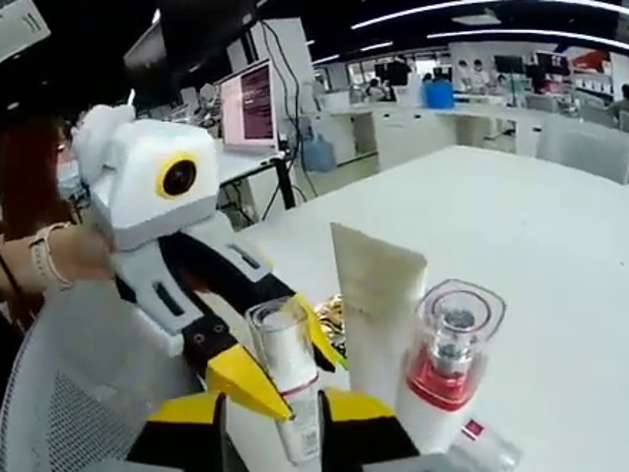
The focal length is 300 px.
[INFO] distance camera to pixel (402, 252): 0.127 metres
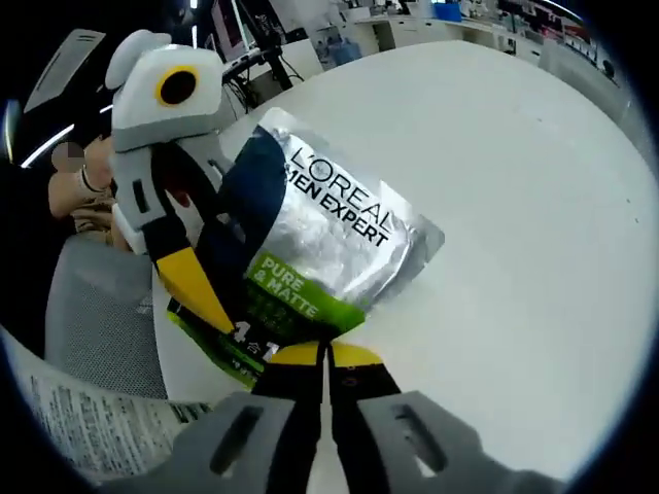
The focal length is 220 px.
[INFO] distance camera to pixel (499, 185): 0.139 metres
